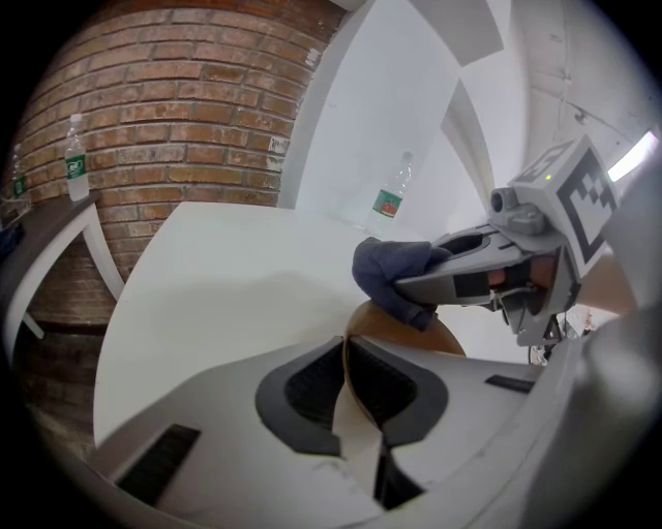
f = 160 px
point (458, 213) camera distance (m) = 1.257
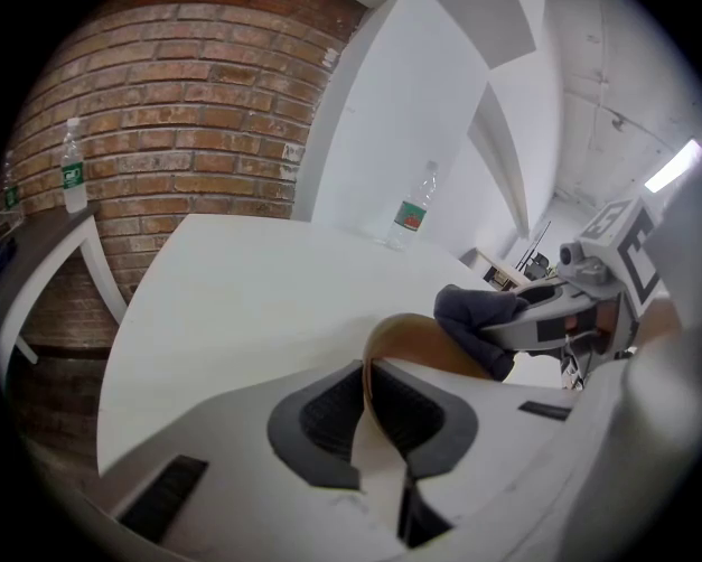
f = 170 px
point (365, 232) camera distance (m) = 0.445
